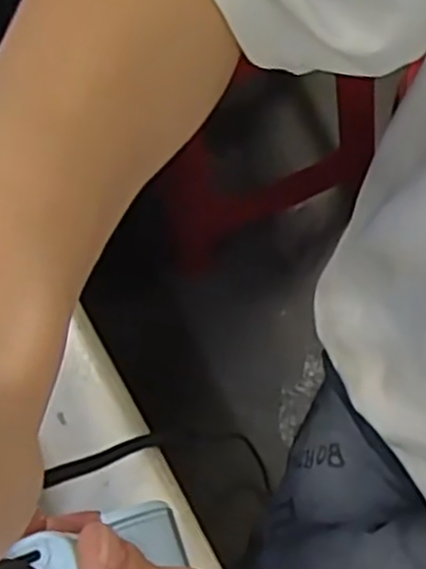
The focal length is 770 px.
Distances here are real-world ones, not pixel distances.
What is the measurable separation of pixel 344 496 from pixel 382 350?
0.111 metres

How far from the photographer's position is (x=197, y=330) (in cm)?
113.2

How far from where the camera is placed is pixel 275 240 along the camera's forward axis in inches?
45.90

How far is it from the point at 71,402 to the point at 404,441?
21.6 cm

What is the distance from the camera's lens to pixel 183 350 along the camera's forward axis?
1.118 metres

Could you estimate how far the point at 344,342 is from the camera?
0.519 meters

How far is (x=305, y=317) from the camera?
1.165 meters

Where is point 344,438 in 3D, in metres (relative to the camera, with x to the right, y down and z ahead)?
(0.094, 0.110, 0.537)

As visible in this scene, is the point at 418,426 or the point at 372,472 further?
the point at 372,472

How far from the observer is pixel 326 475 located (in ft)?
1.743

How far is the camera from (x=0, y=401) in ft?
0.390

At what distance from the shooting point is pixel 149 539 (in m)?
0.327

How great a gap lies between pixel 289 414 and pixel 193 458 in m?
0.156

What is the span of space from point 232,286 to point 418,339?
701 millimetres

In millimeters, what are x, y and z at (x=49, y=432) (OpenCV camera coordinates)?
(-82, 76, 395)

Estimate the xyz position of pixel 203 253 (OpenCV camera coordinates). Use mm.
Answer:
(-12, -41, 1148)

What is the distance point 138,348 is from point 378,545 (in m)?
0.660

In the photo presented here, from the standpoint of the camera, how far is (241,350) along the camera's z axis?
1.141 metres

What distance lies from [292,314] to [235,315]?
8.8cm
